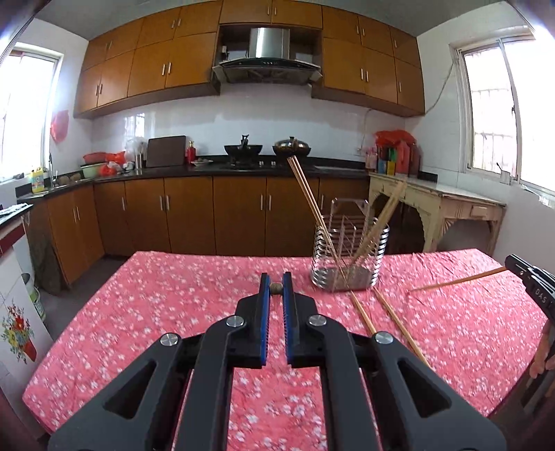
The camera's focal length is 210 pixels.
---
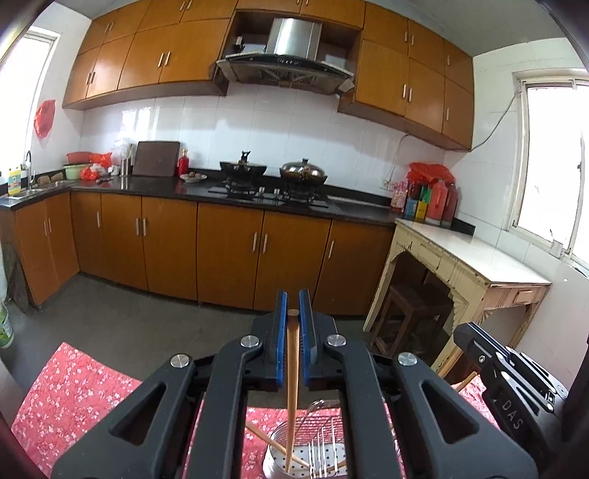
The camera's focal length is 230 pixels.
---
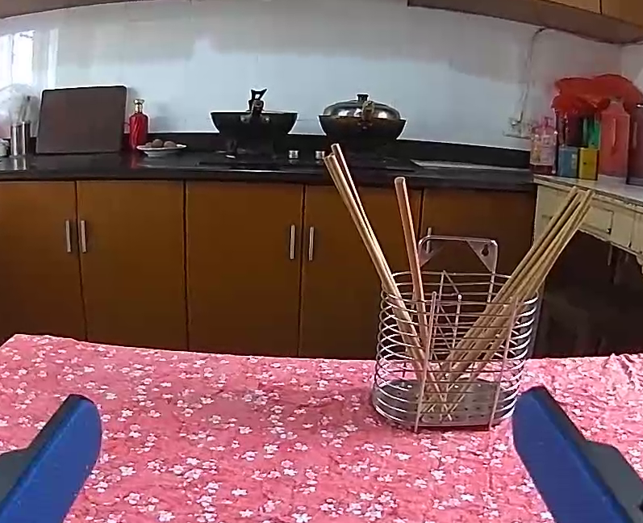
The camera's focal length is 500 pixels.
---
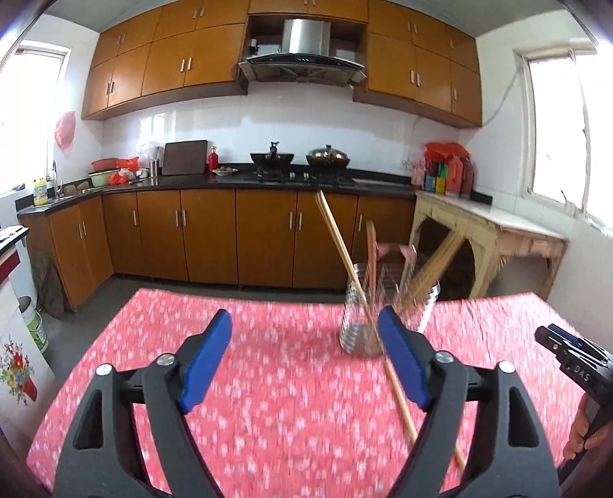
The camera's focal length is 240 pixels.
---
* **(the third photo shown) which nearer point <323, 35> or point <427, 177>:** Point <427, 177>.
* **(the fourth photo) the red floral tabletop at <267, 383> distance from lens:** 0.30 meters.
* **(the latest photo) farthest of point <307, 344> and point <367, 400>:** Point <307, 344>.
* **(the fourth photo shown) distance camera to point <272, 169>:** 1.57 meters.
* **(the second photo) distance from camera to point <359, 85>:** 1.19 meters.
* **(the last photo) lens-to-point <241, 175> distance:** 1.63 meters.
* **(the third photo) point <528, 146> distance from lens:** 2.14 meters.
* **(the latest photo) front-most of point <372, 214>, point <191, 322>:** Point <191, 322>.
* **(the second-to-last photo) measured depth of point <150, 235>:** 1.56 meters.
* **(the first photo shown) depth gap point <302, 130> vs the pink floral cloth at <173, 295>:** 1.57 meters.
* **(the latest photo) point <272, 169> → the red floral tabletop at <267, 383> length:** 1.48 meters.
